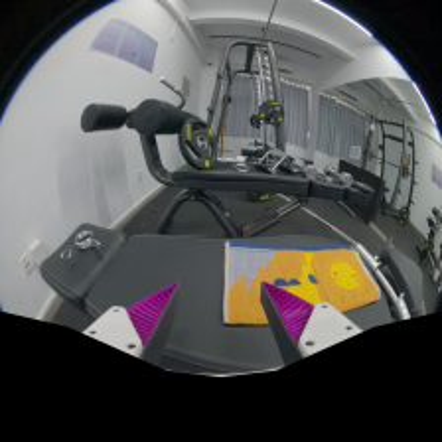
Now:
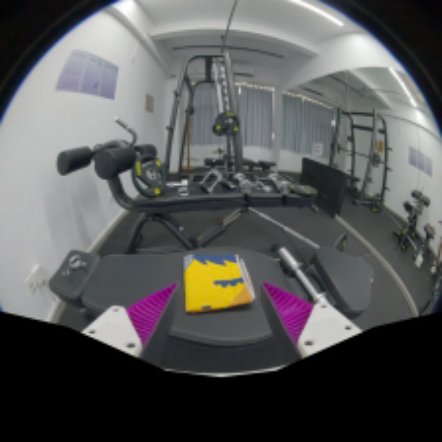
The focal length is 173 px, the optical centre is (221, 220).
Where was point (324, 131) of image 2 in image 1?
[357, 136]
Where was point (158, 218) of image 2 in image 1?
[202, 197]
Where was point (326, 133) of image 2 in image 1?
[359, 139]
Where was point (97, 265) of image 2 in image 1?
[119, 247]
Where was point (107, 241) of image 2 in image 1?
[130, 223]
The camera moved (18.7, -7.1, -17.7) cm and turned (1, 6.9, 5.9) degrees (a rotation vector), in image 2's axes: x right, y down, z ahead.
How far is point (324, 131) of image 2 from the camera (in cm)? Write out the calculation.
Match in image 1: (357, 136)
Lens distortion: too large to triangulate
Depth by eye ~ 433.1 cm
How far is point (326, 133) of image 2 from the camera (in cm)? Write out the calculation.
Match in image 1: (359, 139)
Lens distortion: too large to triangulate
Depth by eye ~ 435.6 cm
